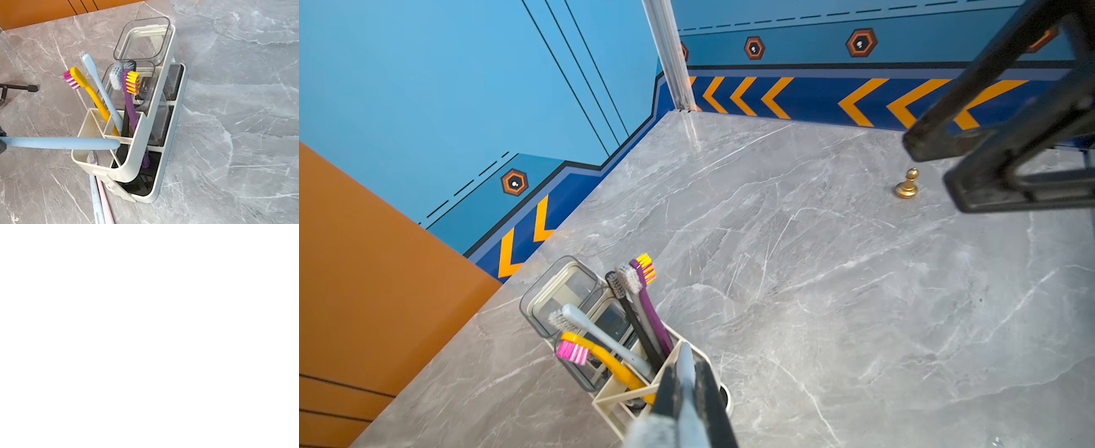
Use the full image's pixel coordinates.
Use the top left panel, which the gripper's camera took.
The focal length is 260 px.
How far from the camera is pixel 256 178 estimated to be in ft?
1.103

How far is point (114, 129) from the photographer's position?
31.9 centimetres

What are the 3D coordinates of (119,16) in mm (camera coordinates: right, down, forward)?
(-77, -215, 628)

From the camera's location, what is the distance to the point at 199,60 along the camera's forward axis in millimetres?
470

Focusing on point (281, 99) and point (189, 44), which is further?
point (189, 44)

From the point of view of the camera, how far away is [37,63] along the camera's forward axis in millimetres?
642

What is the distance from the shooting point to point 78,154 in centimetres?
31.0

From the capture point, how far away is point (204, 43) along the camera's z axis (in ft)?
1.597

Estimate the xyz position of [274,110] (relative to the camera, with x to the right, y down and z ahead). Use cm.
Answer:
(17.2, -0.1, 37.8)

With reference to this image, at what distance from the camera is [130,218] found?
0.356 meters

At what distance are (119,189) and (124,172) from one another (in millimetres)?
73

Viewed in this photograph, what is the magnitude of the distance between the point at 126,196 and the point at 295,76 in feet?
0.957

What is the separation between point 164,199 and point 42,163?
246 mm

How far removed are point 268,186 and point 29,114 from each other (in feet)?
1.561

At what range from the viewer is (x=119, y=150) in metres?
0.292

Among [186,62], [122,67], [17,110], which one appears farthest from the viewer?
[17,110]

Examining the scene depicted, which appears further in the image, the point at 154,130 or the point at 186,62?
the point at 186,62
